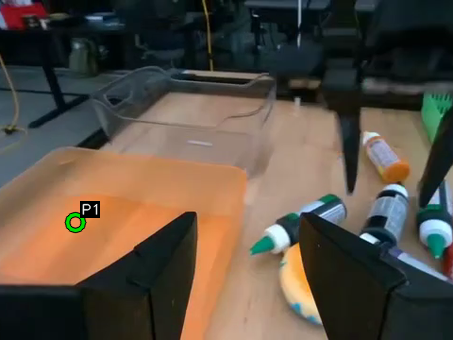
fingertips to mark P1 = 32.9 centimeters
